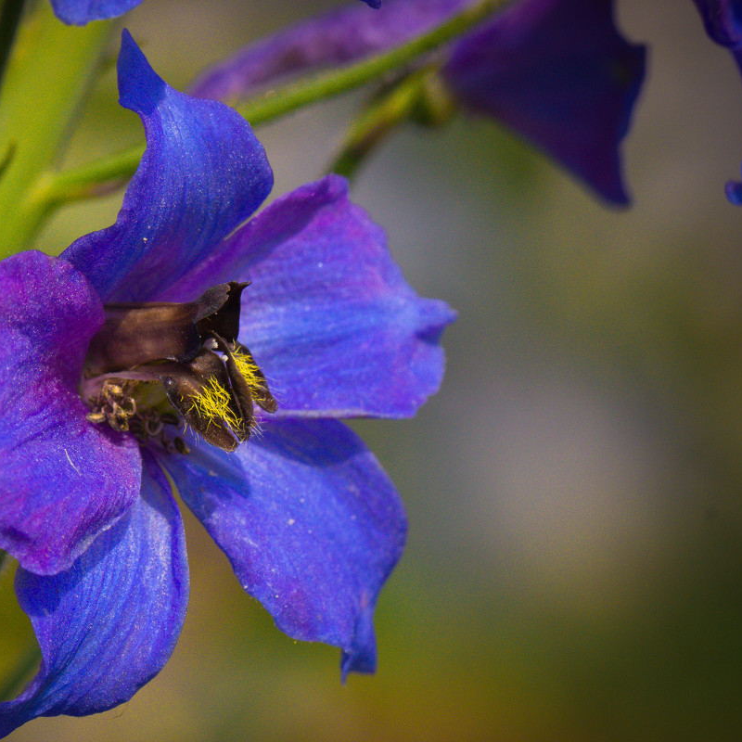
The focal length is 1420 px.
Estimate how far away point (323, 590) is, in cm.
9.4
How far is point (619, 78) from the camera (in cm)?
12.4
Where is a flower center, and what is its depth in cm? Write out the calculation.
Position in the image: (175, 371)
Endpoints: (83, 364), (264, 377)
Span in pixels = √((264 - 83)² + (377 - 364)²) = 181 px
Physical span ≈ 1.2 cm
Distance = focal length × physical span / span in pixels = 1420 × 1.2 / 181 = 9.4 cm
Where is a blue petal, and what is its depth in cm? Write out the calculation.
Position in the image: (15, 420)
Endpoints: (8, 258), (26, 568)
Span in pixels = √((26 - 8)² + (568 - 258)²) = 311 px
Physical span ≈ 1.8 cm
Distance = focal length × physical span / span in pixels = 1420 × 1.8 / 311 = 8.2 cm
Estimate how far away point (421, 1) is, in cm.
13.2
